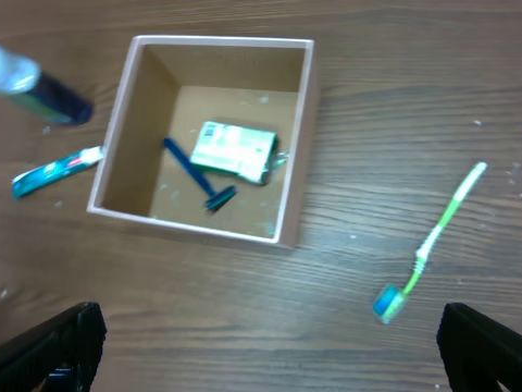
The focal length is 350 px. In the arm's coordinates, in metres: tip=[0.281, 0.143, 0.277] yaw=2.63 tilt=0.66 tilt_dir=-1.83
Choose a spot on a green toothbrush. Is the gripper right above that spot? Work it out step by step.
Green toothbrush: at (388, 306)
Where the gripper would land: (320, 282)
Gap right in the image ~ 0.066 m
Gap up in the image ~ -0.021 m
Image right, in the arm's axes = (cos(yaw), sin(yaw)) = (cos(2.63), sin(2.63)) = (-0.872, 0.490)
Image up, in the arm's axes = (-sin(yaw), cos(yaw)) = (-0.490, -0.872)
Move = gap right * image right + gap up * image up = 0.066 * (-0.872, 0.490) + (-0.021) * (-0.490, -0.872) = (-0.047, 0.051) m
New position = tip + move = (0.281, 0.143) + (-0.047, 0.051) = (0.234, 0.194) m
Distance to move = sqrt((-0.047)**2 + 0.051**2) = 0.069 m
Lined up (within 0.02 m)? 0.069 >= 0.02, so no
